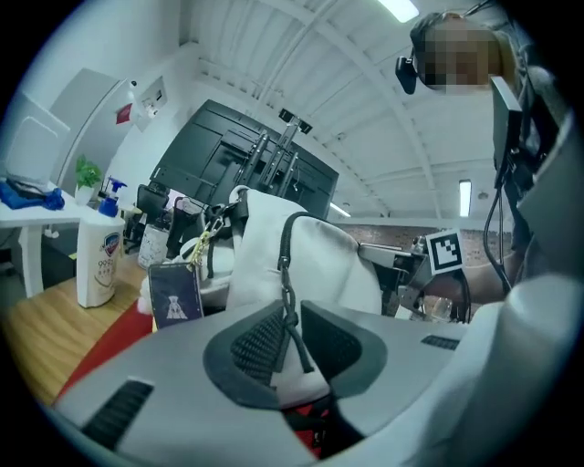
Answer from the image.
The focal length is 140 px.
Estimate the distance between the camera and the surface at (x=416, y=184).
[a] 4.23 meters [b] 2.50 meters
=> b
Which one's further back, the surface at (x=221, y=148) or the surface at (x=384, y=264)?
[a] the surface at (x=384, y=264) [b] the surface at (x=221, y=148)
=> b
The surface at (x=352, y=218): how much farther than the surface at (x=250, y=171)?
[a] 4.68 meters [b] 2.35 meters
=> a
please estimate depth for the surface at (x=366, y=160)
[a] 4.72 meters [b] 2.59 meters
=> b
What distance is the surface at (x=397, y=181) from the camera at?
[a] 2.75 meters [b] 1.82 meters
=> a
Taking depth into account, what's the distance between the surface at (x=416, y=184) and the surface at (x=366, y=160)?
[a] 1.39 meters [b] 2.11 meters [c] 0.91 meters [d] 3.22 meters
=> a
